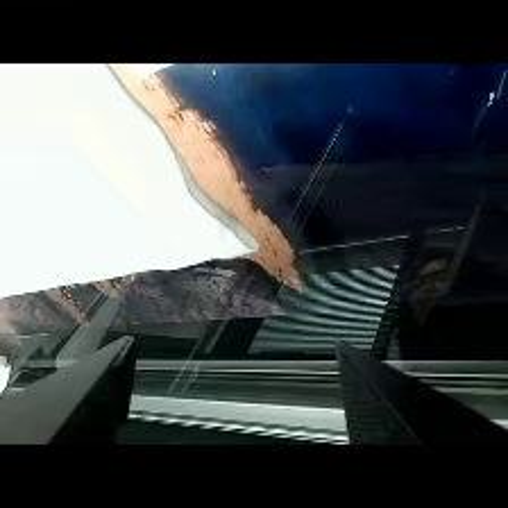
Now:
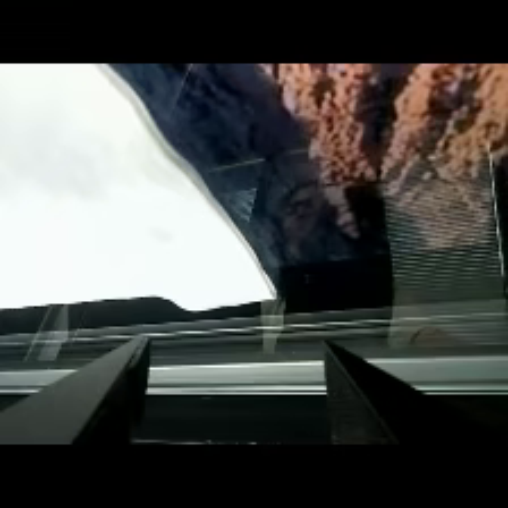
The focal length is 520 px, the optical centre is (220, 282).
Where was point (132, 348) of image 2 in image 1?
on the gripper
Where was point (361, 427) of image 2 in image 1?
on the gripper
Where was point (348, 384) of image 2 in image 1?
on the gripper
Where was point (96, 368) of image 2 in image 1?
on the gripper
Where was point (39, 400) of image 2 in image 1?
on the gripper
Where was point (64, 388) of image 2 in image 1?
on the gripper
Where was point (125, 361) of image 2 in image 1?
on the gripper
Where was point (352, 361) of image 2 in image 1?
on the gripper
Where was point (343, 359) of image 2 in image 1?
on the gripper
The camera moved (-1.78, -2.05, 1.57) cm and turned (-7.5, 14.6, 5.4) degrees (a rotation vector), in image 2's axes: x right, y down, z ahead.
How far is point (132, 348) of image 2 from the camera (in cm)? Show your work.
In image 1: it moves with the camera, so can't triangulate
Estimated depth ≈ 15.4 cm
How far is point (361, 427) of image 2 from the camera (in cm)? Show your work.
In image 1: it moves with the camera, so can't triangulate
Estimated depth ≈ 13.0 cm
